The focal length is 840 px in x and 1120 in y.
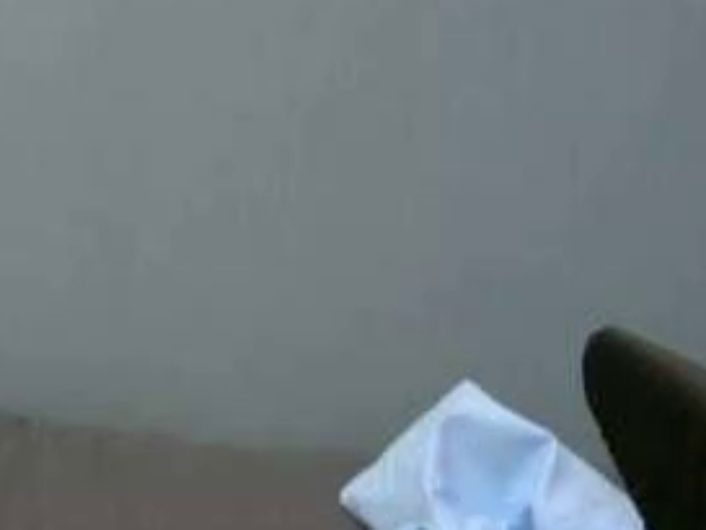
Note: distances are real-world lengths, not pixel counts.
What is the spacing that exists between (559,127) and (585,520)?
25.1 centimetres

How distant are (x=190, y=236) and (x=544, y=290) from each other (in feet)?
0.915

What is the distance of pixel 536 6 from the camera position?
0.663m

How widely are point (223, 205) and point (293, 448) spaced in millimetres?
163

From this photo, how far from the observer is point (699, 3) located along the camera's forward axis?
26.34 inches

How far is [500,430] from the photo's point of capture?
1.833 ft

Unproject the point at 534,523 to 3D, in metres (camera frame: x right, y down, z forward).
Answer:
(0.104, 0.115, 0.518)

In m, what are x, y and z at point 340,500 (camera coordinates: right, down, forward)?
(-0.010, 0.126, 0.602)

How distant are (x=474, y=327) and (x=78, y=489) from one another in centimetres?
32.4

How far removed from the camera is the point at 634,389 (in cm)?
12.4

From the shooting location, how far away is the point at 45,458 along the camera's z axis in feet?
1.932

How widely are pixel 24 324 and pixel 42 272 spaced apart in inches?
1.53

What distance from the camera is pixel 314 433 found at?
2.303 ft

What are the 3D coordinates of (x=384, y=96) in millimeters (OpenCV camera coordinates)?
(21, -95, 665)

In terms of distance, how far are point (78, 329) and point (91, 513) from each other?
0.557 feet

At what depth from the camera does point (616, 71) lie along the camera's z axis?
0.672 metres

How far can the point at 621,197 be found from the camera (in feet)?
2.250

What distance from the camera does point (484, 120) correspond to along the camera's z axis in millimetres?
672
